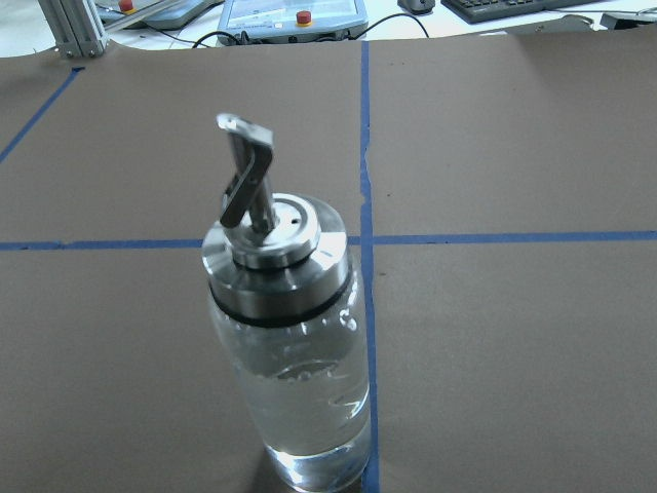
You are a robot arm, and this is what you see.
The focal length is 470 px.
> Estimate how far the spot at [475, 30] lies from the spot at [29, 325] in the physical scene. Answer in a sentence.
The actual distance between the spot at [29, 325] and the spot at [475, 30] is close to 90.2 centimeters.
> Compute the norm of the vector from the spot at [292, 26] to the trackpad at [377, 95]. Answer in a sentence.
I'd need a view that shows the trackpad, and this one doesn't.
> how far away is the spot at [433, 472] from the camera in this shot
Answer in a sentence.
The spot at [433, 472] lies at roughly 26.4 centimeters from the camera.
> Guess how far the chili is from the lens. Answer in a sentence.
I can't find the chili in this picture.
